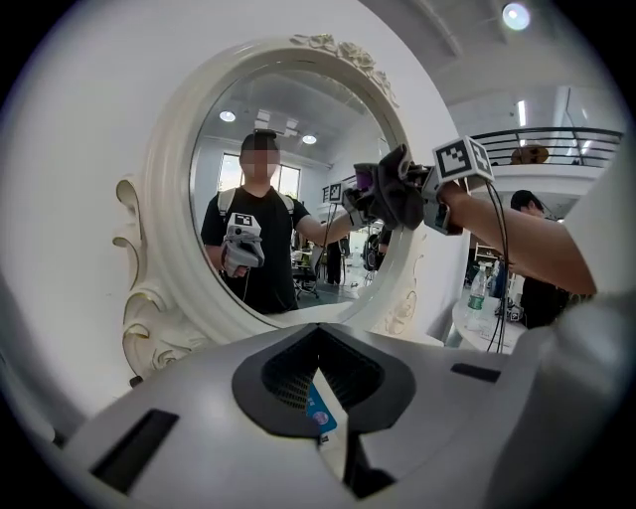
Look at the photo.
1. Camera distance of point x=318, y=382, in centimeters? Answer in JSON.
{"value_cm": 23.7}
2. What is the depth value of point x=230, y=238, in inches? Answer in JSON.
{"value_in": 13.9}
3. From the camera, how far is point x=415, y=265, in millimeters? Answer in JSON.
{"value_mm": 372}
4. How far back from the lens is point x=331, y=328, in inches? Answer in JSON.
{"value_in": 3.8}
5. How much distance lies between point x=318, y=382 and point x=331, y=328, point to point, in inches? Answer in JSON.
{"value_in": 9.6}
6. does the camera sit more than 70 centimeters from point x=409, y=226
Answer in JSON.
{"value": false}
